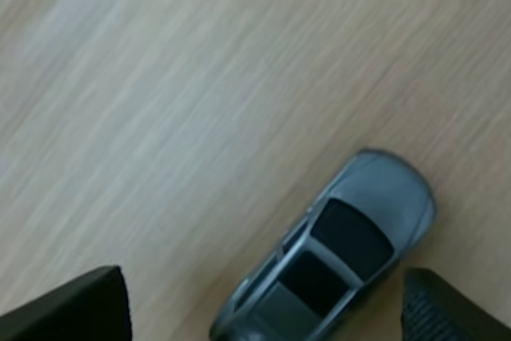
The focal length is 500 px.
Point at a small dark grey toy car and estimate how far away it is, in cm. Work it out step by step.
Location: (375, 210)
Opposite edges: (284, 235), (360, 301)
Span in pixels = √((360 − 284)² + (301 − 235)²) = 101 px
Physical span ≈ 2.4 cm
Distance = focal length × physical span / span in pixels = 500 × 2.4 / 101 = 11.9 cm
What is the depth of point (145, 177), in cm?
14.6
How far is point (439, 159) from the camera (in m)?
0.137
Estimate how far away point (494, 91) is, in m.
0.137
